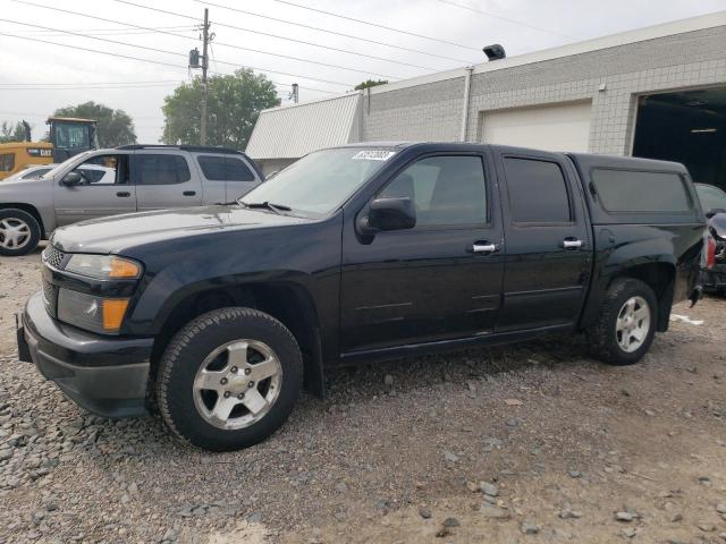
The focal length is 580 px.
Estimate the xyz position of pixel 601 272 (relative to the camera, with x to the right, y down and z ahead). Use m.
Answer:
(1.88, 0.00, 4.57)

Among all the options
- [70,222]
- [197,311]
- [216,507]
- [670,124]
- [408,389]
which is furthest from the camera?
[670,124]

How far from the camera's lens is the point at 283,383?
10.5 ft

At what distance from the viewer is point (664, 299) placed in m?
5.16

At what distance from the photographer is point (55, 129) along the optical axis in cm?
2439

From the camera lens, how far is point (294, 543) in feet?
7.98

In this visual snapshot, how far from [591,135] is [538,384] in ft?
38.9

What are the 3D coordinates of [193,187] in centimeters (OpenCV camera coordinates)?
(-281, -140, 965)

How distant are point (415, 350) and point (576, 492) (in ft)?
4.14

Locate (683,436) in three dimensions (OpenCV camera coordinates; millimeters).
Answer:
(1998, 1029, 3625)

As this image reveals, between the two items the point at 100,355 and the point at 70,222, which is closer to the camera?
the point at 100,355

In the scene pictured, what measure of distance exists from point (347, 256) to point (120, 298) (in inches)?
48.7

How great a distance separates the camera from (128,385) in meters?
2.82

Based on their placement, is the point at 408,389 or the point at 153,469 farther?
the point at 408,389

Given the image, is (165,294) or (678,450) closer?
(165,294)

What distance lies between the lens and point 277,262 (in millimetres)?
3156

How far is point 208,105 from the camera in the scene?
70688 millimetres

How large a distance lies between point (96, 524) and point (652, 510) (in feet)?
8.36

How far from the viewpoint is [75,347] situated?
2.80m

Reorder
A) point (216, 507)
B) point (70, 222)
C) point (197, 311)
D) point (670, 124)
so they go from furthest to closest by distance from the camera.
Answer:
1. point (670, 124)
2. point (70, 222)
3. point (197, 311)
4. point (216, 507)

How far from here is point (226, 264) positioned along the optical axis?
9.89ft

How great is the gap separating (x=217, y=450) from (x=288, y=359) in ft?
1.97

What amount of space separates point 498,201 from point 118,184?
24.4 ft
